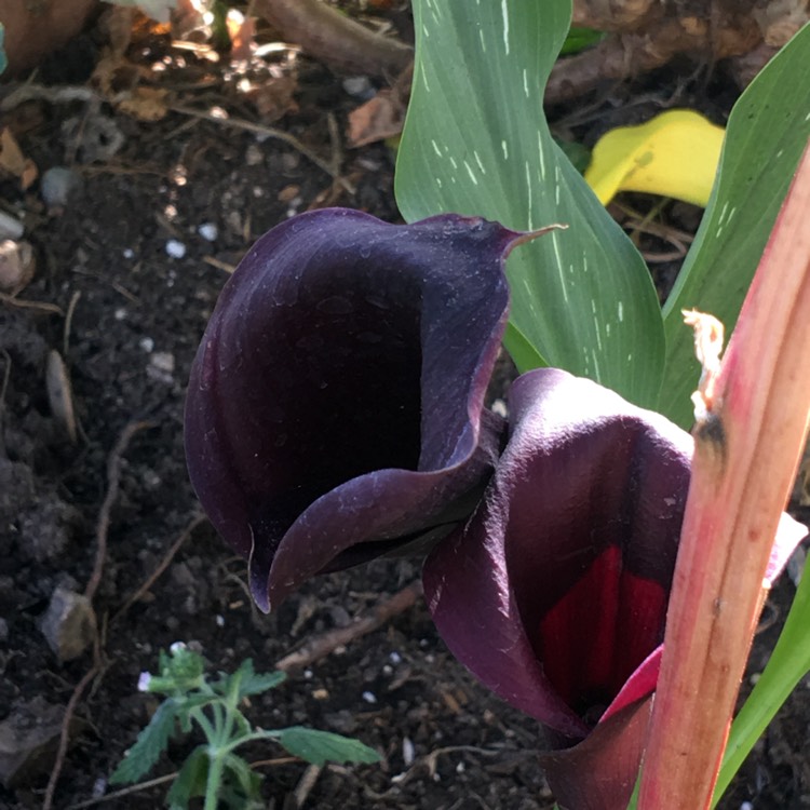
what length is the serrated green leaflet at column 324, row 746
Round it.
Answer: 2 cm.
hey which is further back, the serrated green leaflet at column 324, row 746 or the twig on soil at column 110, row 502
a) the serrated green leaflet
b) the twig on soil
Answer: b
